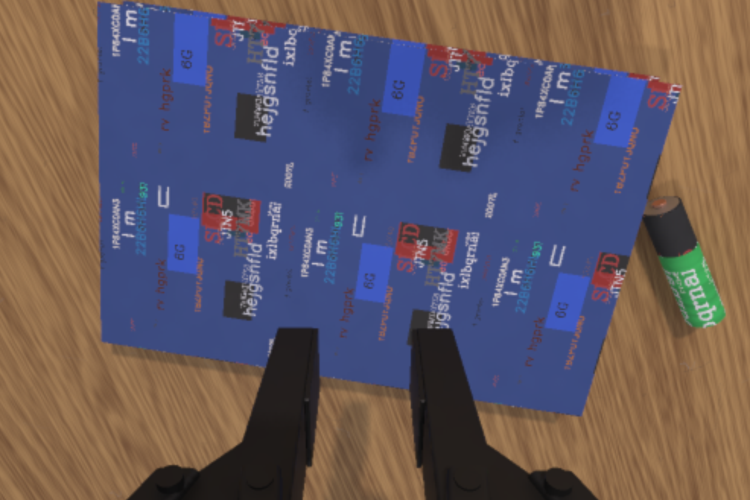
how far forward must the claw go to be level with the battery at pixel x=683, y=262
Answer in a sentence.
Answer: Counting only the direction the gripper points, the battery at pixel x=683, y=262 is ahead of the jaw tips by 7.0 cm.
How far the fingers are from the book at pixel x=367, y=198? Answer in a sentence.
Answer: The book at pixel x=367, y=198 sits 7.5 cm from the gripper's fingertips.
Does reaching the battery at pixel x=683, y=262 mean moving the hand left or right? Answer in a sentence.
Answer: The side of the gripper that the battery at pixel x=683, y=262 is on is the right.
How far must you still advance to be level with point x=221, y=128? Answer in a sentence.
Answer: Point x=221, y=128 lies ahead of the gripper tips, along the gripper axis, by 8.0 cm.
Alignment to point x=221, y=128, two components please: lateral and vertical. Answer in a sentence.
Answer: The sideways and vertical offset from the gripper's axis to point x=221, y=128 is 5.0 cm left and 3.3 cm up.
